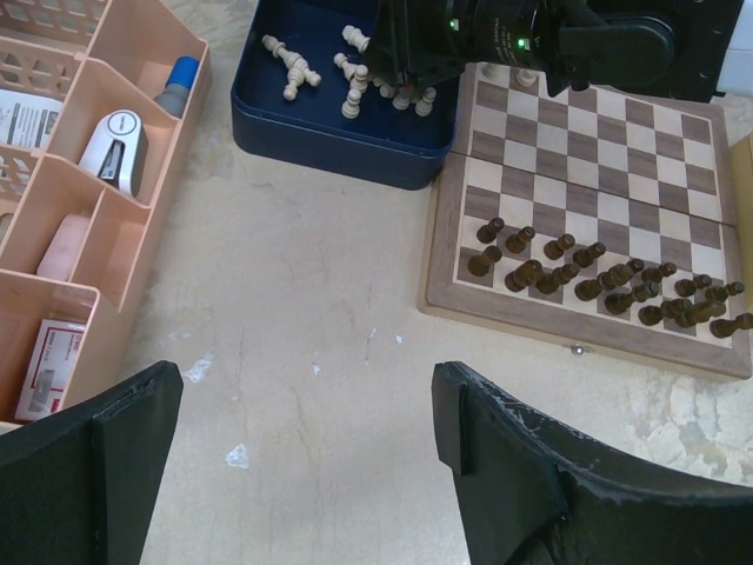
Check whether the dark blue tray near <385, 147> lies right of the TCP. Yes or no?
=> Yes.
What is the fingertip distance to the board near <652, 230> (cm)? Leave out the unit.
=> 42.8
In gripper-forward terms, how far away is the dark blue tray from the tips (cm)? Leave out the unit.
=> 27.2
